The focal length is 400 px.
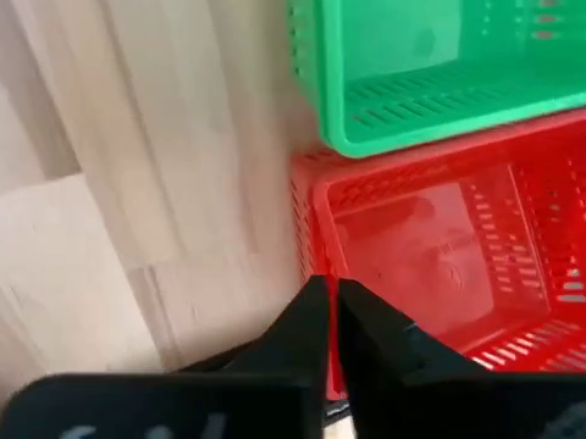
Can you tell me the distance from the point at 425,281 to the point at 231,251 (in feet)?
0.36

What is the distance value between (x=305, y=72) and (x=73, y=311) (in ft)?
0.46

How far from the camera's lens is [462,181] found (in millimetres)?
219

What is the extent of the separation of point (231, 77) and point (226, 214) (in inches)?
2.37

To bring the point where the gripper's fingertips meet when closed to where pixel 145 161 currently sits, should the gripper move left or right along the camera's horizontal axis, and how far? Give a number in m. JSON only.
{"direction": "left", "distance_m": 0.072}

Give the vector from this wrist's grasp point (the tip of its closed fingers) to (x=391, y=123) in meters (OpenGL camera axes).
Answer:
(0.022, 0.052, -0.028)

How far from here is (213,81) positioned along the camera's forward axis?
0.527 feet

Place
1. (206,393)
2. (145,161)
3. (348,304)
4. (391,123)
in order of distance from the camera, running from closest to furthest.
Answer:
(206,393), (348,304), (391,123), (145,161)

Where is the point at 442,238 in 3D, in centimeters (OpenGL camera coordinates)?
(8.4, -1.1, -22.2)

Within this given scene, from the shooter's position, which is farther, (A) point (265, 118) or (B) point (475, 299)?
(B) point (475, 299)

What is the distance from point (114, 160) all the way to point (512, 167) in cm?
20.6

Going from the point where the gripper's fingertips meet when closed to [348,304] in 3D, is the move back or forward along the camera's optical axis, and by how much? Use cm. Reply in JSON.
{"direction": "back", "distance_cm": 2.2}

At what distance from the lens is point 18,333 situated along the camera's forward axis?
6.64 inches

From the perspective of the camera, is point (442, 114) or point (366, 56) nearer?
point (442, 114)

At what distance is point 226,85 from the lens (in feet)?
0.54

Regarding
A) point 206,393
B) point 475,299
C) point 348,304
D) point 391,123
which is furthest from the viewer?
point 475,299

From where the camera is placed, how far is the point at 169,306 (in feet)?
0.63

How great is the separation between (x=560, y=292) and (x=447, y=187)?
3.70 inches

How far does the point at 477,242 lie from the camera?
230 millimetres

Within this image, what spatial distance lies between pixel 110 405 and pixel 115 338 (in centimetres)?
17.0

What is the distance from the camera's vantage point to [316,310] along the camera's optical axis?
82mm

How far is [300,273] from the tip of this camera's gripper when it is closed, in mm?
107

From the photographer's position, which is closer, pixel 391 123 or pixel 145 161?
pixel 391 123

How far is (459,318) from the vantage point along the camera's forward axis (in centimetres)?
23.4

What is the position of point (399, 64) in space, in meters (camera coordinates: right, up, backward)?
(0.050, 0.073, -0.186)

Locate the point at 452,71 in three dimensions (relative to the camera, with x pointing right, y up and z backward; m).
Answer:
(0.075, 0.070, -0.186)

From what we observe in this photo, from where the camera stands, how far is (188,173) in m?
0.17
